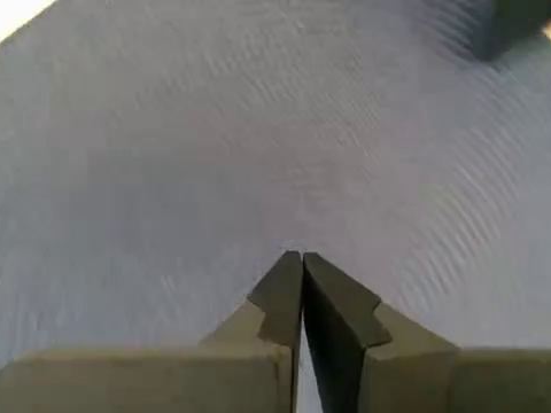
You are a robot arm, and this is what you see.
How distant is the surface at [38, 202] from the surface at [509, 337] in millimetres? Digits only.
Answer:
256
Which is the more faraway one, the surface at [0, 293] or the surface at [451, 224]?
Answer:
surface at [451, 224]
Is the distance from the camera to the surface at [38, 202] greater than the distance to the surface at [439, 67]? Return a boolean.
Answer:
false
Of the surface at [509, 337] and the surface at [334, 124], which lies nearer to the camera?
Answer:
surface at [334, 124]
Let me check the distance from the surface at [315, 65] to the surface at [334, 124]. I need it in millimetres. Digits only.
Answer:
29
